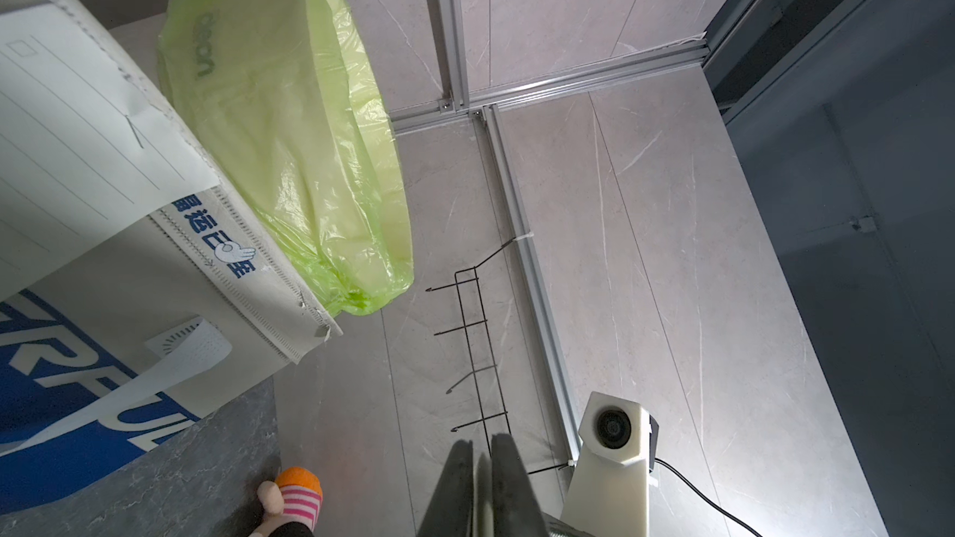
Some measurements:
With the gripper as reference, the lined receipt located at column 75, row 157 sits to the left.
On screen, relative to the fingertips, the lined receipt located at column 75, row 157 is higher.
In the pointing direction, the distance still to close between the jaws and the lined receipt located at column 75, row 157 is 7 centimetres.
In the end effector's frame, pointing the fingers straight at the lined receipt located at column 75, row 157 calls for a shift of 14 centimetres left and 6 centimetres up.
